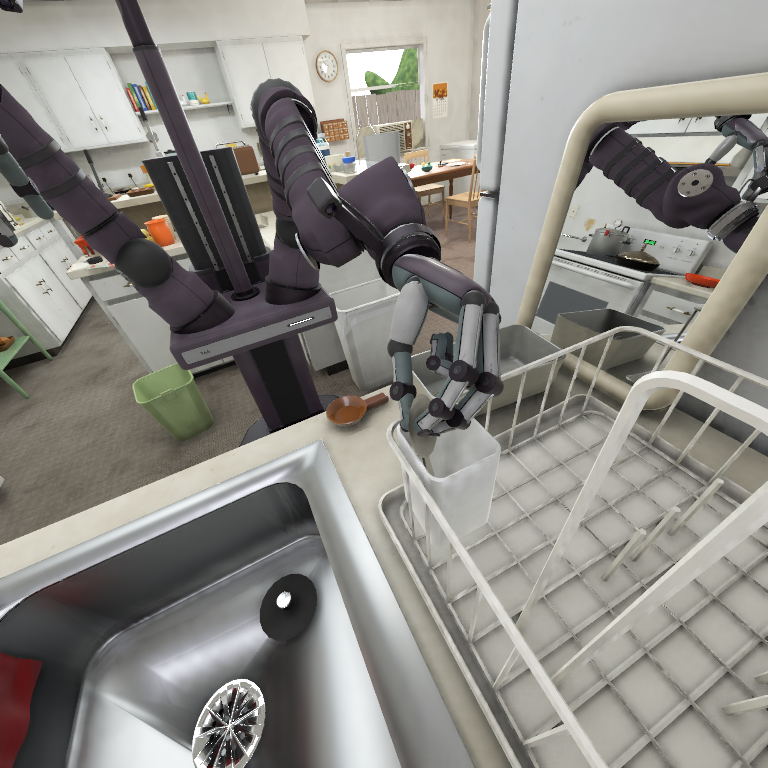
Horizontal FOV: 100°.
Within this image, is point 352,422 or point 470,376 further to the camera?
point 352,422

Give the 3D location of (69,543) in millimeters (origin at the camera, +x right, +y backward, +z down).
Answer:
(-406, -417, 206)

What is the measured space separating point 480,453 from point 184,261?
7.007 feet

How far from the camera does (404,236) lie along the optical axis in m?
0.296

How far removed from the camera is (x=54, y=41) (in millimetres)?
3070

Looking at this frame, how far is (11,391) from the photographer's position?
248.8 cm

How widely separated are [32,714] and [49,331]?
140.02 inches

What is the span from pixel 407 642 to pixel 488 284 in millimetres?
714

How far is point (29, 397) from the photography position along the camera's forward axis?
2.383m

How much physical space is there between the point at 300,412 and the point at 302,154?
3.909 ft

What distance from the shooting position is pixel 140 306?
6.177ft

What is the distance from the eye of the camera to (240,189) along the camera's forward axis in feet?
3.089

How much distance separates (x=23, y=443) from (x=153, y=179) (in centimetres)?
218.2

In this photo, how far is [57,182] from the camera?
60.8 centimetres

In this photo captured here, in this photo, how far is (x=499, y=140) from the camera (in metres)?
0.602

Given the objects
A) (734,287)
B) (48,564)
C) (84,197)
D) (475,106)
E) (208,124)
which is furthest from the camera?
(475,106)

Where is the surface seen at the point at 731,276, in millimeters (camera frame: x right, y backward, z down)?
(372, -345, -115)

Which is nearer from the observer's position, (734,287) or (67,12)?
(734,287)

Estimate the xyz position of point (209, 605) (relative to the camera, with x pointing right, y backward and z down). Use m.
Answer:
(-0.262, -0.485, 0.333)

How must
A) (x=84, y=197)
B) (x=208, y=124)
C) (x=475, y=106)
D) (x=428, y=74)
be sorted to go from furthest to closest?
(x=475, y=106) > (x=428, y=74) > (x=208, y=124) > (x=84, y=197)

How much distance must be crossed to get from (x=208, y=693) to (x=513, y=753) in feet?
1.257

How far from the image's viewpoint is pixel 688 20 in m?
0.342

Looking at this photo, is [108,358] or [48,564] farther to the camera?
[108,358]
